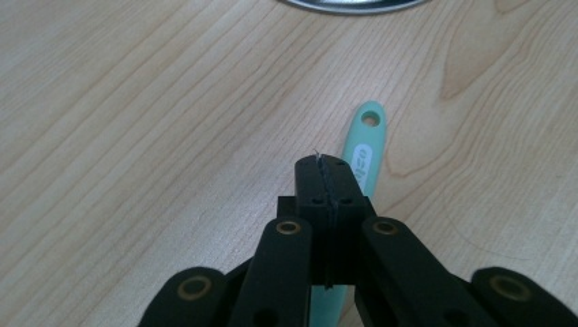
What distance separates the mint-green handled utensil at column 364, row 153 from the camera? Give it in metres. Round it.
0.12 m.
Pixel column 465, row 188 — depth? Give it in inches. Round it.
About 5 in.
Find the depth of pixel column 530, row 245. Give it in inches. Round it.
4 in.
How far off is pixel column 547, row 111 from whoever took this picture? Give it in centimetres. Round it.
13 cm from the camera.
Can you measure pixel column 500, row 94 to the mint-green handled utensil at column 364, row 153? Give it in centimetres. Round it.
Roughly 7 cm in a straight line.
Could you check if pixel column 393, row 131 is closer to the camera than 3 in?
No.
